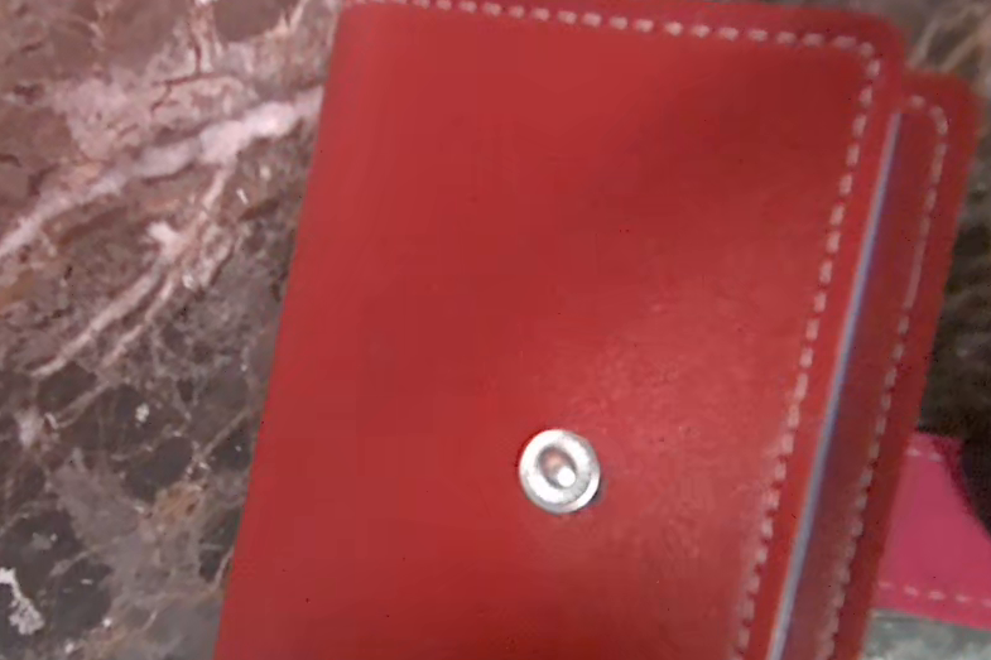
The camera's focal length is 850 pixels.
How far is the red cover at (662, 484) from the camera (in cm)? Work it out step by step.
True size ≈ 7.5 cm
Endpoints: (268, 402), (876, 529)
Apparent size = √((876 - 268)² + (529 - 402)²) = 621 px
Depth = focal length × true size / apparent size = 850 × 7.5 / 621 = 10.3 cm
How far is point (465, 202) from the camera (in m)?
0.103
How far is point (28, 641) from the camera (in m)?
0.147
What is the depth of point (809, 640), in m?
0.100
